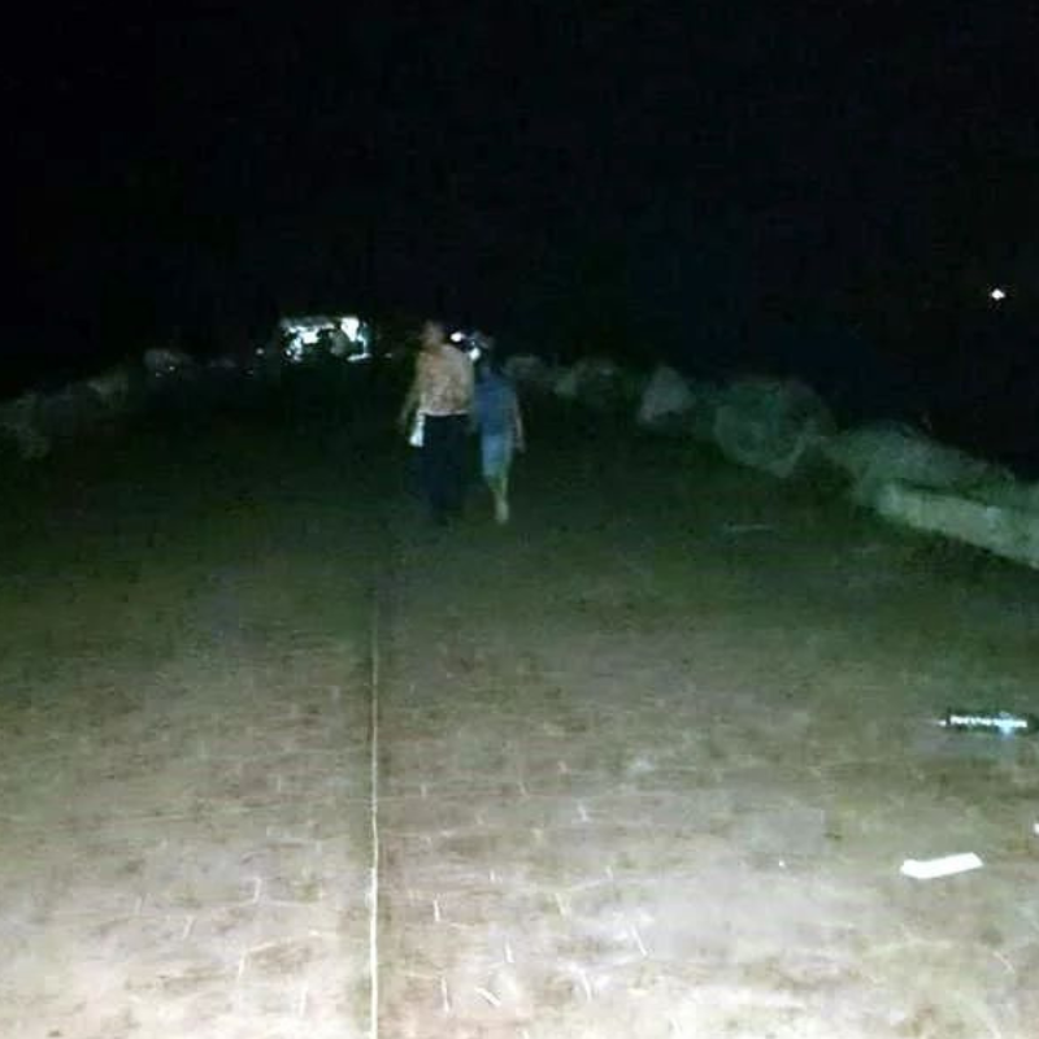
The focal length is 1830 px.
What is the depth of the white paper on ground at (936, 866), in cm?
696.5
